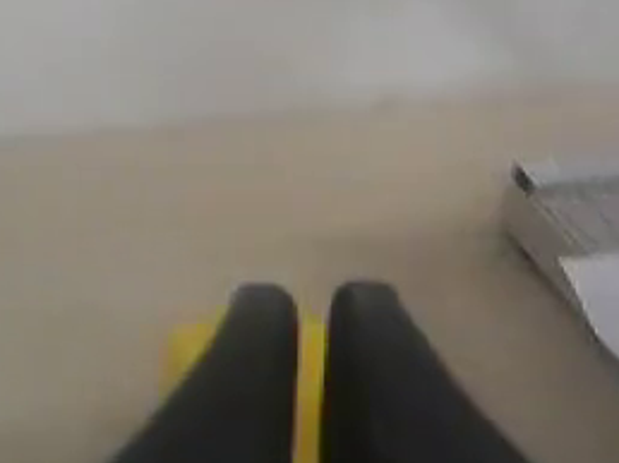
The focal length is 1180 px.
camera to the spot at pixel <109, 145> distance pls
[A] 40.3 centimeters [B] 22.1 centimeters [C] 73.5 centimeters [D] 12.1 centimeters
[C] 73.5 centimeters
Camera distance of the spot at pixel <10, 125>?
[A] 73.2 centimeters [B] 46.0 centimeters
[A] 73.2 centimeters
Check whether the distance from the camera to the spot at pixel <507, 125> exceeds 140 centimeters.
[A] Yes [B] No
[B] No
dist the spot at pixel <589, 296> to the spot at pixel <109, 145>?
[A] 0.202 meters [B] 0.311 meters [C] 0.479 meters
[B] 0.311 meters
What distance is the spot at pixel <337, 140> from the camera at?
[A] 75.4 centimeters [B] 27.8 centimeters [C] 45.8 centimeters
[A] 75.4 centimeters
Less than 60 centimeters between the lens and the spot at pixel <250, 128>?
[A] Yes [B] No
[B] No
